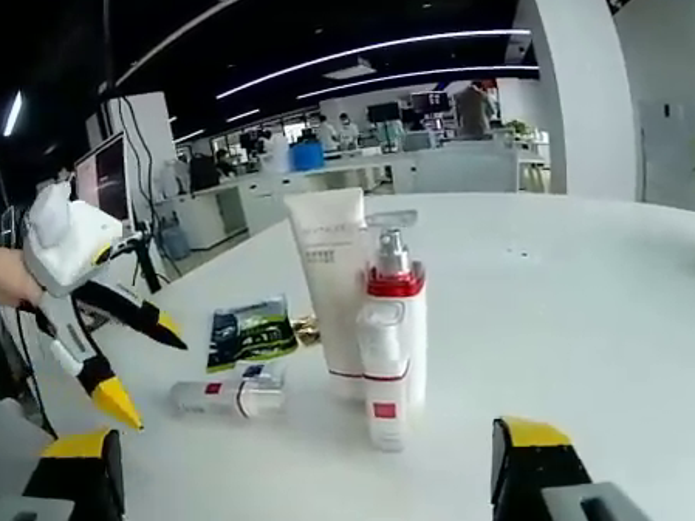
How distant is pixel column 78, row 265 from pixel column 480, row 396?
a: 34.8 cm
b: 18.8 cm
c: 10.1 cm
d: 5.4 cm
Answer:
a
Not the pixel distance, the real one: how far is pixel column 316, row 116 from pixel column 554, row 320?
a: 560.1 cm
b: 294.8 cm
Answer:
a
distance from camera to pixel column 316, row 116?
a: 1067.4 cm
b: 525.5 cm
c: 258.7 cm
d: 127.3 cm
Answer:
b
